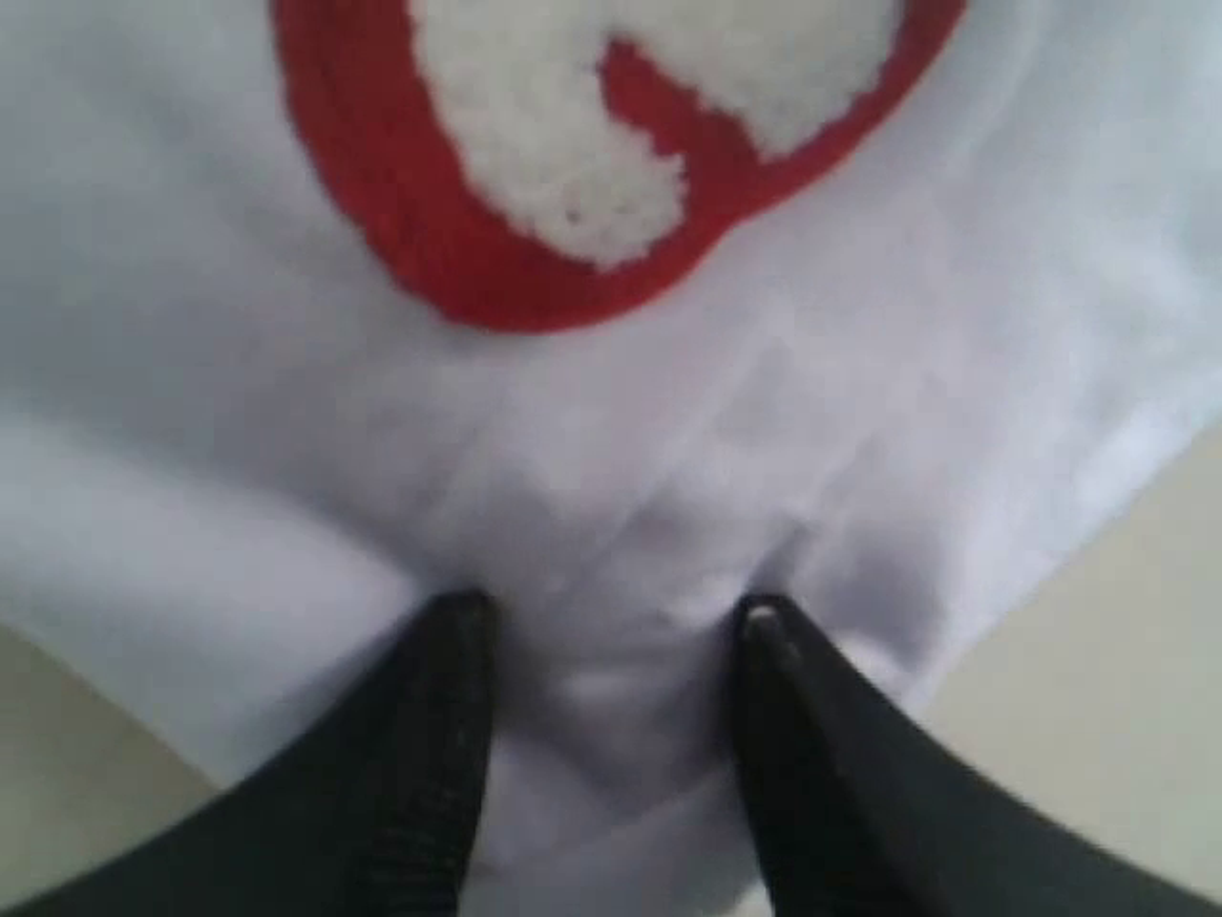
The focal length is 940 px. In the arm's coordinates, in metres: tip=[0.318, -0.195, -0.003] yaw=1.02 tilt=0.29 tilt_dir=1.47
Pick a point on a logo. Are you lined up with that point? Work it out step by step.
Logo: at (497, 249)
Going straight down, the gripper lands at: (620, 666)
Error right in the picture ≈ -0.017 m
Error up in the picture ≈ 0.053 m
Picture right, in the arm's axes = (cos(yaw), sin(yaw)) = (cos(1.02), sin(1.02)) = (0.523, 0.852)
Picture up, in the arm's axes = (-sin(yaw), cos(yaw)) = (-0.852, 0.523)
Move = error right × picture right + error up × picture up = -0.017 × (0.523, 0.852) + 0.053 × (-0.852, 0.523) = (-0.054, 0.013) m
Goal = tip + move = (0.318, -0.195) + (-0.054, 0.013) = (0.264, -0.182) m
Length of the move = √((-0.054)² + 0.013²) = 0.056 m
Lined up (within 0.02 m)? 0.056 ≥ 0.02, so no
